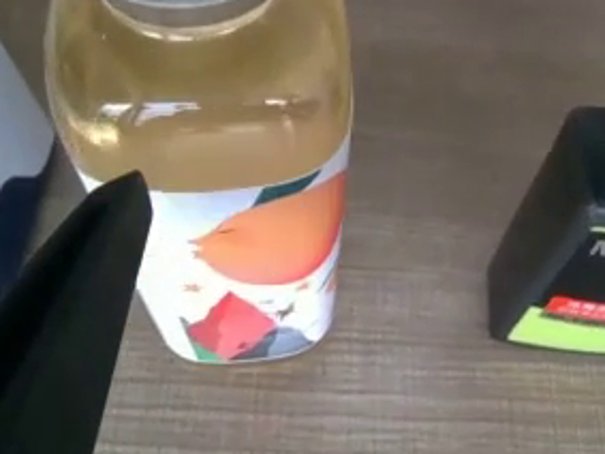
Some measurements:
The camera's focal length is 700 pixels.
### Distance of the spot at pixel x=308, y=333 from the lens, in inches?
around 8.9 inches

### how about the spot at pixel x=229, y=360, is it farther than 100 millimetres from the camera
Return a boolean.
true

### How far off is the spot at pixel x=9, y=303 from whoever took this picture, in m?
around 0.088 metres

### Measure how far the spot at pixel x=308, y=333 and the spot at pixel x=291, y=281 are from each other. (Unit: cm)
around 4.6 centimetres

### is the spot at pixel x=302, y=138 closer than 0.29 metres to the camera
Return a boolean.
true

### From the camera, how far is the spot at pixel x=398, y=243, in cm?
around 27.1 centimetres

